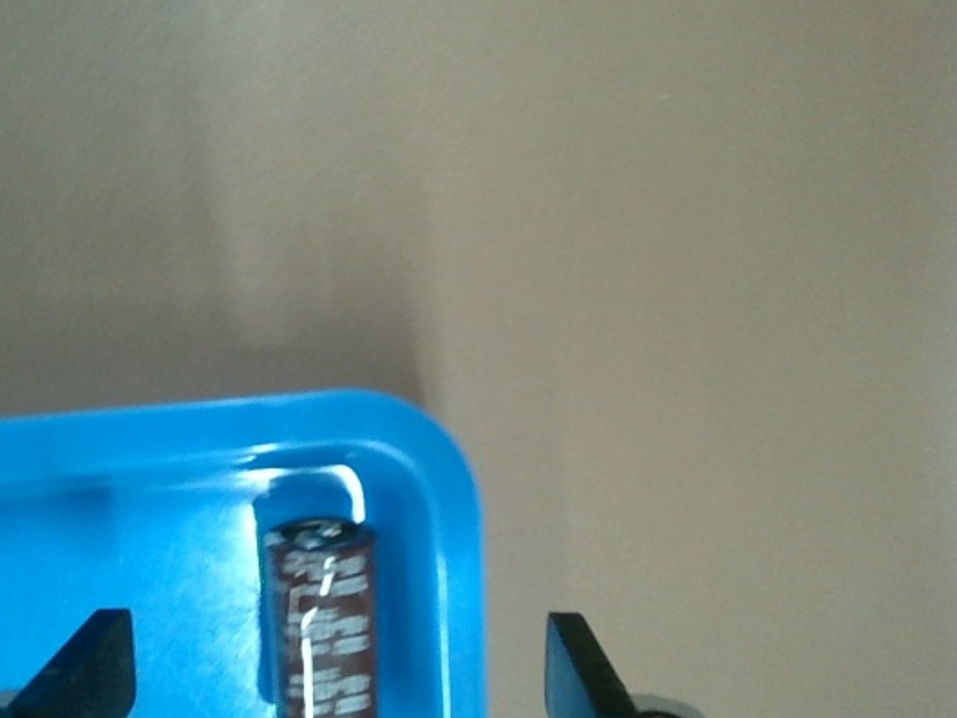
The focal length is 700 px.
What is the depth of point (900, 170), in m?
0.244
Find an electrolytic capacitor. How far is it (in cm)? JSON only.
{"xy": [326, 642], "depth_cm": 17.4}
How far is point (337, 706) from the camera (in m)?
0.178
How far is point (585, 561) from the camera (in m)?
0.229
